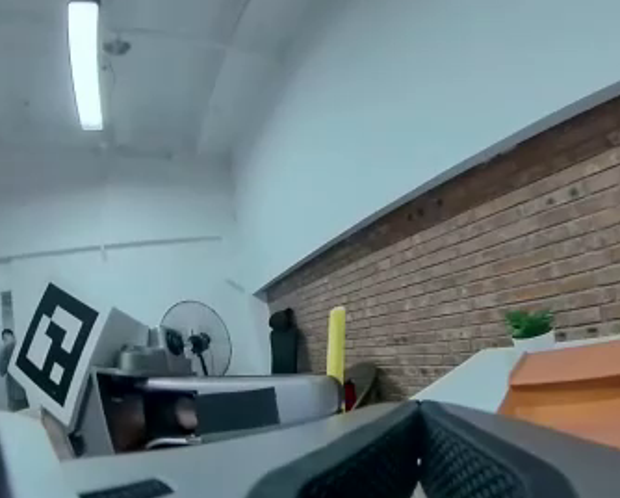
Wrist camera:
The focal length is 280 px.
At what distance from the camera does the spot at 297,340 appear in m?
Answer:
2.57 metres.
Please report the distance between the lens and the spot at 234,318. Give it in m.
Answer:
3.24 metres.
Report the depth value at the spot at 260,86. Give it in m.
Answer:
2.66 metres.
Tell me the distance from the viewpoint to the spot at 496,327. Give it in m.
Answer:
0.91 metres.
What's the distance to the spot at 203,246 from the camera position in m?
Answer:
3.35 metres.
Quick one: depth of the spot at 273,303 in m?
Answer:
3.16 metres.
